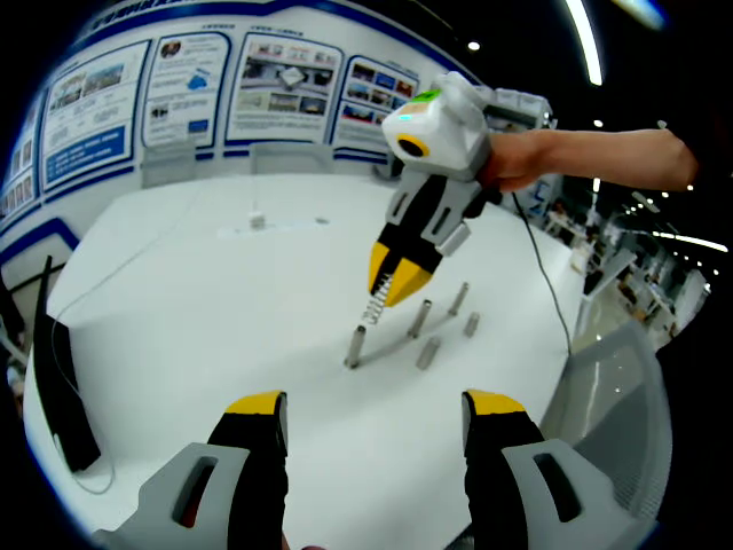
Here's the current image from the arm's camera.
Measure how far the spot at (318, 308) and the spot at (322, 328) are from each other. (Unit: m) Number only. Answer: 0.036
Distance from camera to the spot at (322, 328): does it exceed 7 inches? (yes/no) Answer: Yes.
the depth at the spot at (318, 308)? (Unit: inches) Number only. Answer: 12.8
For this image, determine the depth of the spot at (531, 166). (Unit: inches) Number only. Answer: 7.3
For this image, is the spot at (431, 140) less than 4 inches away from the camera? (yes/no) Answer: No.
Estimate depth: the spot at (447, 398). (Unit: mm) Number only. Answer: 243
